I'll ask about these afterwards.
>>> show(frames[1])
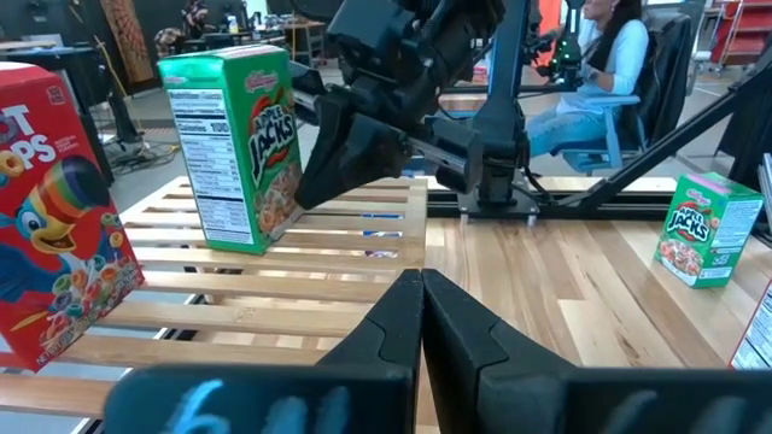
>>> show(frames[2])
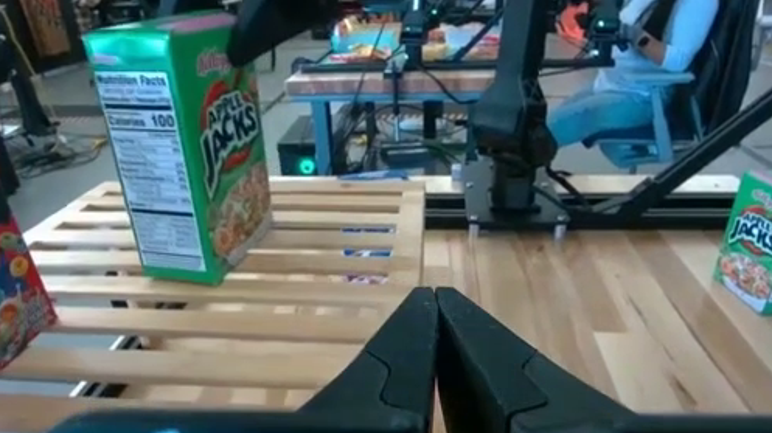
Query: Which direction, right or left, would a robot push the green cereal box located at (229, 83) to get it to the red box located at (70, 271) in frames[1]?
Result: left
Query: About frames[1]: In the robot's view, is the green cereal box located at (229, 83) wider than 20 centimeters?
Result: nope
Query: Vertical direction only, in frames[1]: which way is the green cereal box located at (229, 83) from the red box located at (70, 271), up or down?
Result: up
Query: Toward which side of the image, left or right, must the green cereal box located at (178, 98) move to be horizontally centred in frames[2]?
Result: right
